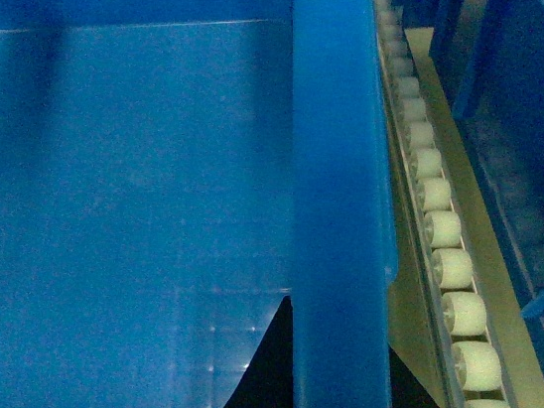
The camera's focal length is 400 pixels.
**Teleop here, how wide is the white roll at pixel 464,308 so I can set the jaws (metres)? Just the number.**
0.027

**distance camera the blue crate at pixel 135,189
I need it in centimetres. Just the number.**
25.8

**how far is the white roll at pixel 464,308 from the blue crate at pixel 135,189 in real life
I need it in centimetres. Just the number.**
23.7

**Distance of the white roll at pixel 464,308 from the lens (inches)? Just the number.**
10.8

